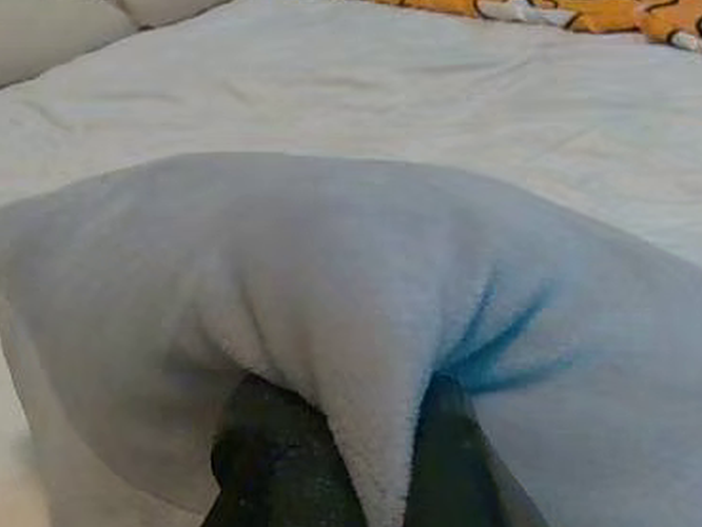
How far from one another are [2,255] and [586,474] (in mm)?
185

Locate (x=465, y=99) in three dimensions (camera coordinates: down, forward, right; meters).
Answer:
(-0.147, 0.735, 0.103)

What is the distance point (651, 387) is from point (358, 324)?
2.09 inches

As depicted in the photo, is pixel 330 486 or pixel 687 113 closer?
pixel 330 486

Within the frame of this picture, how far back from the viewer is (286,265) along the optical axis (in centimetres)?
9.3

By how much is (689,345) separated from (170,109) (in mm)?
750

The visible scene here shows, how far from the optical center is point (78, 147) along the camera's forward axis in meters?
0.758

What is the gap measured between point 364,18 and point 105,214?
0.858 metres

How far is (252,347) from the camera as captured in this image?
0.285ft

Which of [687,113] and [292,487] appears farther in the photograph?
[687,113]

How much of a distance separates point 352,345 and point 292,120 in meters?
0.691

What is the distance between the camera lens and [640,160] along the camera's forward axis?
593 mm

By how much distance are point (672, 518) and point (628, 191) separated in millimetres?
498

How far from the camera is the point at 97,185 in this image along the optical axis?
0.685ft

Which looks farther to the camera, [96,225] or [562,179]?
[562,179]

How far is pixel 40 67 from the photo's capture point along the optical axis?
0.975m

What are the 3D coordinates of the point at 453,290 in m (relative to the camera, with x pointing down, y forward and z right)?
(0.003, 0.092, 0.012)

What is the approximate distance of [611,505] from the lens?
0.095 meters

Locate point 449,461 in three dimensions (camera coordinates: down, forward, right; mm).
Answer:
(17, 67, 9)

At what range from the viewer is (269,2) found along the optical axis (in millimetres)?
1106

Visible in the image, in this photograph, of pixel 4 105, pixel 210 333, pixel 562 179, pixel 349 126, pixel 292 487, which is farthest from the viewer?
pixel 4 105

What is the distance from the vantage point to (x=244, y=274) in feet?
0.321

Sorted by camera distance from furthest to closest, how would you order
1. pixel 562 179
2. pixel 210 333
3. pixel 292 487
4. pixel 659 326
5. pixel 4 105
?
pixel 4 105 → pixel 562 179 → pixel 659 326 → pixel 210 333 → pixel 292 487
